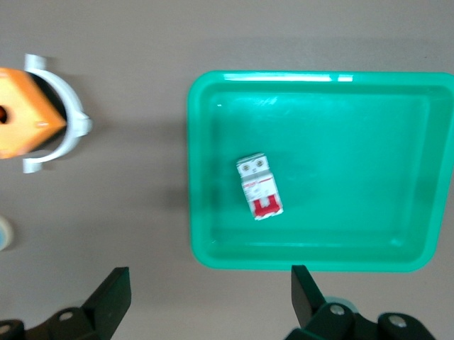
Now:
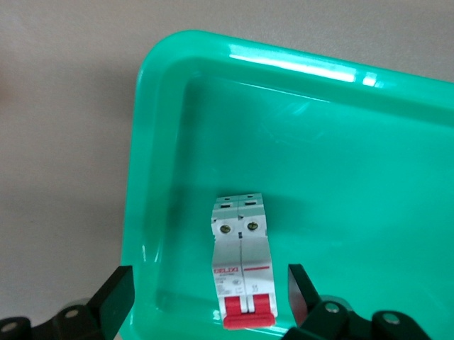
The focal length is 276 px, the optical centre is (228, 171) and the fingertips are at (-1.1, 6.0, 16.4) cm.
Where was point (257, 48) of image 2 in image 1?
[244, 73]
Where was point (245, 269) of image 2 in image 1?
[259, 181]
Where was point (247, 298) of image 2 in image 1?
[263, 199]
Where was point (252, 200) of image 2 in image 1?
[258, 154]
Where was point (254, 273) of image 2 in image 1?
[264, 183]
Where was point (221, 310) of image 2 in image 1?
[252, 209]
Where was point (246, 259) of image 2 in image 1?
[259, 177]
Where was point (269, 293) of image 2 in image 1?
[275, 193]
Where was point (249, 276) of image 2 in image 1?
[262, 185]
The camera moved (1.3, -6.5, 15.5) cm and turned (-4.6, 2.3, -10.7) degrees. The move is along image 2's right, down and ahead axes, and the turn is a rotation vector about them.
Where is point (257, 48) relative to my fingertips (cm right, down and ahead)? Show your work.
Same point in image 1: (244, 73)
Lens distortion: small
With the camera's turn undone = (244, 73) rotated by (4.6, -2.3, 10.7) degrees = (254, 52)
Parallax in y = 52 - 48 = 4 px, too small to triangulate
Estimated depth ~ 15.8 cm
Right of the camera = (x - centre x) * depth / focal length = (257 - 228) * 15.8 / 276 = 1.7 cm
Down from the camera = (y - centre y) * depth / focal length = (48 - 171) * 15.8 / 276 = -7.0 cm
Offset = (right, down, depth) - fingertips = (1.7, -7.0, 15.8) - (-1.1, 6.0, 16.4) = (2.8, -13.0, -0.6) cm
Between the fingers? no
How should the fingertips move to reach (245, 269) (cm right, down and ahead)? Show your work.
Same point in image 1: (259, 181)
Lens distortion: small
With the camera's turn undone = (259, 181) rotated by (4.6, -2.3, 10.7) degrees = (248, 163)
Parallax in y = 163 - 269 = -106 px
Pixels from centre = 163 - 171 = -8 px
Depth = (focal length * move down - pixels from centre * move ahead) / parallax = (276 * (-6.5) - (-8) * 15.5) / (-106) = (-1794 - (-124)) / (-106) = -1670 / (-106) = 15.8 cm
Right of the camera = (x - centre x) * depth / focal length = (245 - 228) * 15.8 / 276 = 1.0 cm
Down from the camera = (y - centre y) * depth / focal length = (269 - 171) * 15.8 / 276 = 5.6 cm
Offset = (right, down, depth) - fingertips = (1.0, 5.6, 15.8) - (-1.1, 6.0, 16.4) = (2.1, -0.4, -0.6) cm
Between the fingers? maybe
